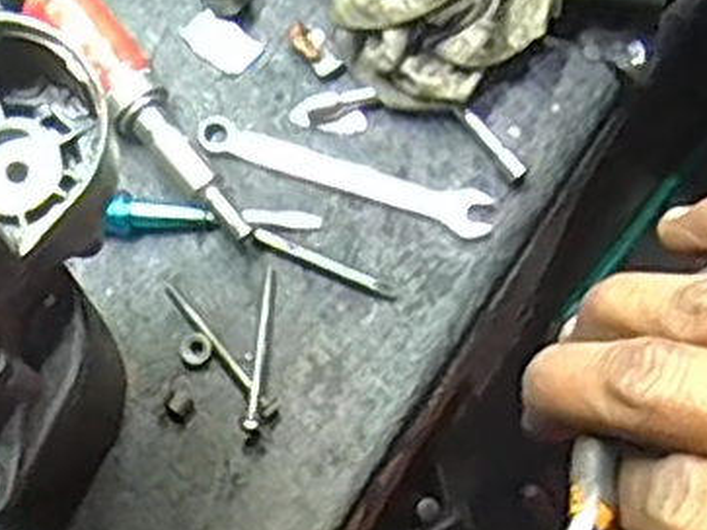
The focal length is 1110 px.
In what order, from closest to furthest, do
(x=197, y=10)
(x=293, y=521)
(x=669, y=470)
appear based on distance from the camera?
1. (x=669, y=470)
2. (x=293, y=521)
3. (x=197, y=10)

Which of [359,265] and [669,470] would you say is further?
[359,265]

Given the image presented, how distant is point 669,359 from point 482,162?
1.201ft

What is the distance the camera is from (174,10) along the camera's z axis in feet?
2.007

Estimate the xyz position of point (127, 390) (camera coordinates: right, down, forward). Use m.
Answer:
(-0.114, 0.064, 0.556)

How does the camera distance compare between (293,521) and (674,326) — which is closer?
(674,326)

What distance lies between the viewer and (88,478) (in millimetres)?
545

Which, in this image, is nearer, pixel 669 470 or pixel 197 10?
pixel 669 470

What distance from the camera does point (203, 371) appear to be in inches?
21.98

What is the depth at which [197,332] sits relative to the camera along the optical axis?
0.563m

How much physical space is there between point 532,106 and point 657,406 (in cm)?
39.2

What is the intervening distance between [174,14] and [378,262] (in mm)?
180

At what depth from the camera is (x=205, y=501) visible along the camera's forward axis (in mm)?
542

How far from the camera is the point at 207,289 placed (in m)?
0.571

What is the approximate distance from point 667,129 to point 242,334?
1105 mm

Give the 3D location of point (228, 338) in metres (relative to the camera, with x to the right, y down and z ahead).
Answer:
(-0.064, 0.037, 0.564)

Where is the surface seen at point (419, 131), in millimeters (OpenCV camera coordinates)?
(35, -71, 594)

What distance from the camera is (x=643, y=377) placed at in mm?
229

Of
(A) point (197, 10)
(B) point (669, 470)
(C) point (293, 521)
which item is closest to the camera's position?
(B) point (669, 470)

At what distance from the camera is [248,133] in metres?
0.589

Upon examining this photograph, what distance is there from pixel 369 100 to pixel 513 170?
0.275 feet

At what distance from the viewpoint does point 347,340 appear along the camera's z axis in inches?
22.24

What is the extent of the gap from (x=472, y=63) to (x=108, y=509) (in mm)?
288
